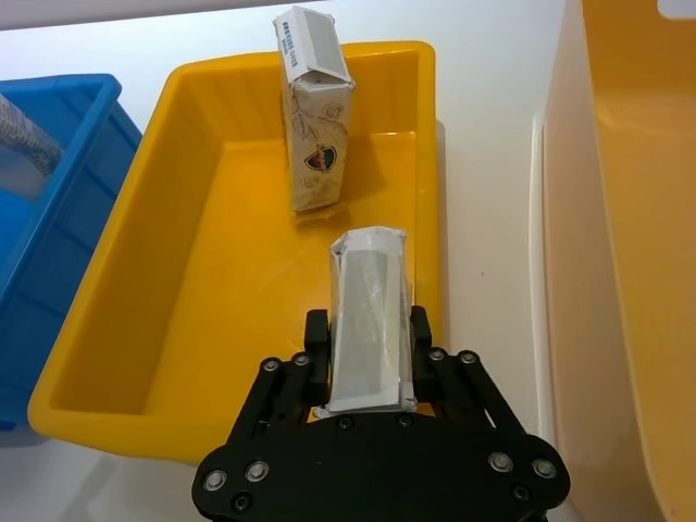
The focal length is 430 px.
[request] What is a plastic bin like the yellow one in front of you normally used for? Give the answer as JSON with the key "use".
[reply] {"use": "holding and storing items"}
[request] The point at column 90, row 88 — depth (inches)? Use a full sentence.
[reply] The point at column 90, row 88 lies at roughly 11.7 inches from the camera.
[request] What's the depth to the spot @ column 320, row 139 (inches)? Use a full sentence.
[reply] From the lens, the spot @ column 320, row 139 is about 9.3 inches away.
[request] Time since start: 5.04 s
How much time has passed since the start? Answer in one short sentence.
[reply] 5.04 seconds have passed since the start.
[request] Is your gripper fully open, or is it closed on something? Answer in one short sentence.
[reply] It is closed on a whitish package.
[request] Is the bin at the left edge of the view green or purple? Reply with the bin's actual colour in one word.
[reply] Blue
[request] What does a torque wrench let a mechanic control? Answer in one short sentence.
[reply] It lets a mechanic control how much torque is applied when tightening a bolt or nut.
